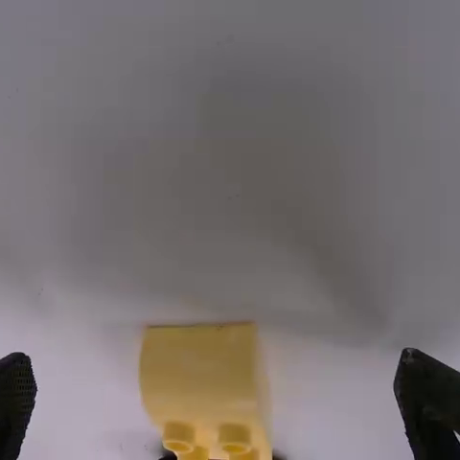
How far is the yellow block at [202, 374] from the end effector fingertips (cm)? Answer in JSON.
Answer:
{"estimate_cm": 0.6}
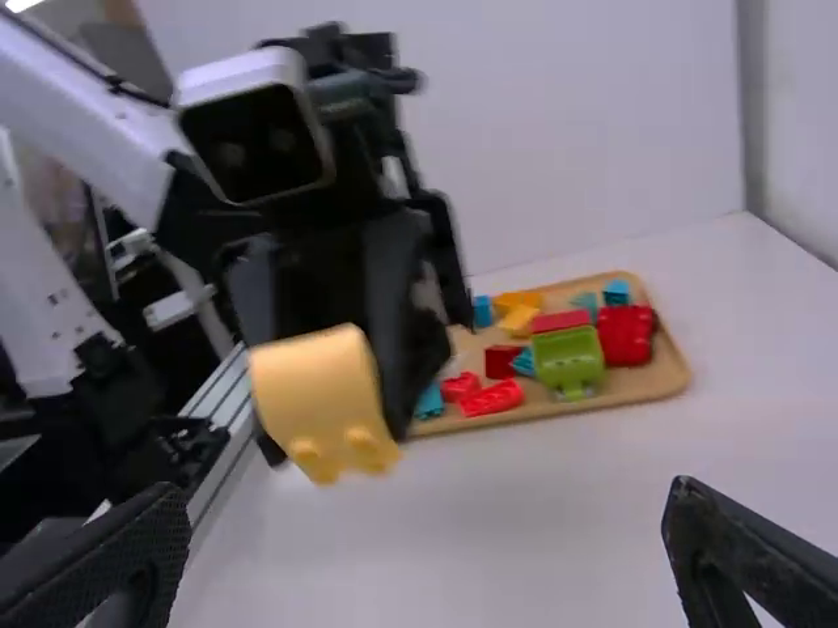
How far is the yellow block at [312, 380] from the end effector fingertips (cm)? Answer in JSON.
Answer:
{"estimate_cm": 5.4}
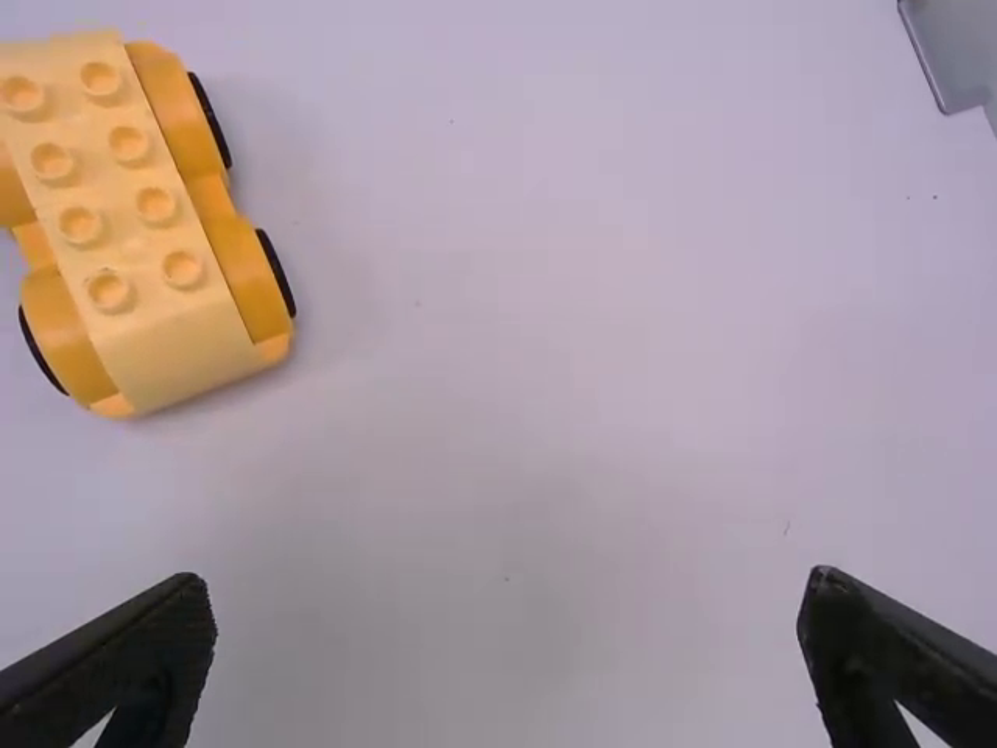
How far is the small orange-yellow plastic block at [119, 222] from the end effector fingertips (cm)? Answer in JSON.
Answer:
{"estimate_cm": 12.1}
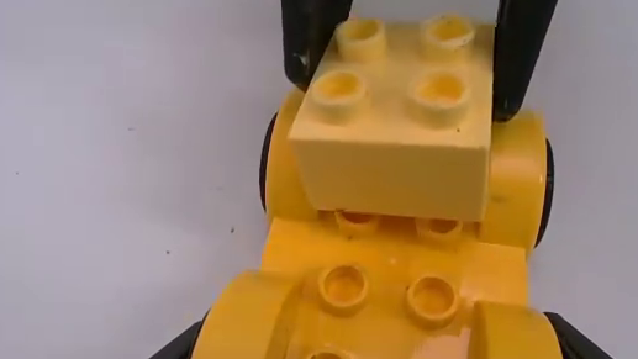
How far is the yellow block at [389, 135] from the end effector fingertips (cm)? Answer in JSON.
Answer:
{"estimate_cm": 4.4}
